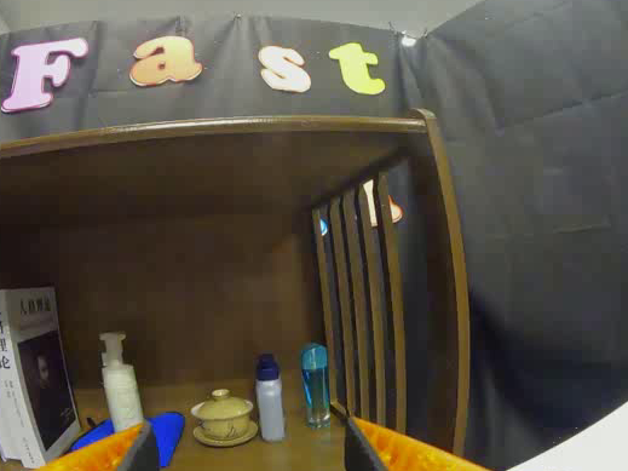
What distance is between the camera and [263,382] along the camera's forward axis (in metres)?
0.46

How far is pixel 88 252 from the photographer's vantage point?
20.52 inches

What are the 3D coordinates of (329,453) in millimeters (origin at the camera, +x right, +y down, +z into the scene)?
(31, 301, 415)

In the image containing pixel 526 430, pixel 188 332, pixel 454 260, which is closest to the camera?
pixel 454 260

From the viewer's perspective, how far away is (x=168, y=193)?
0.40 m

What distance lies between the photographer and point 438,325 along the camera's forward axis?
269 millimetres

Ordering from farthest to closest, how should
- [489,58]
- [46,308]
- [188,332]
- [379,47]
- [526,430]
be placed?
[379,47], [489,58], [526,430], [188,332], [46,308]

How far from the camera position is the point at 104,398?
492 mm

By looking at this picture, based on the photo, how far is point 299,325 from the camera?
0.60 meters

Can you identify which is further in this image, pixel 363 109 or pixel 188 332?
pixel 363 109

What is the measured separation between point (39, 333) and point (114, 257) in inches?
6.94

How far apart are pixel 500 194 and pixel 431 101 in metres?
0.45

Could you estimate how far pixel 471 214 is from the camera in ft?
3.54

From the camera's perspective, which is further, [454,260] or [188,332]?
[188,332]

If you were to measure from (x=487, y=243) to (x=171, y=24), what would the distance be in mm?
1161

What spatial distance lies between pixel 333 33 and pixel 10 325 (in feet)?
4.29

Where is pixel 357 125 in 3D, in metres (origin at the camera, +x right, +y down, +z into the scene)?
(0.033, -0.088, 0.269)

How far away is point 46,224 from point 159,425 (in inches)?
14.50

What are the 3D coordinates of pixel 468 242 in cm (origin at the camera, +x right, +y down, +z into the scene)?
(44.4, 1.8, 107.2)

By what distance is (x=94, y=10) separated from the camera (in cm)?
124.1

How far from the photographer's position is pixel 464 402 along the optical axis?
0.791 feet

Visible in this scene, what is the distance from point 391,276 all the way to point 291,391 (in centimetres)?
33.8

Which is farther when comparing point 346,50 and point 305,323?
point 346,50
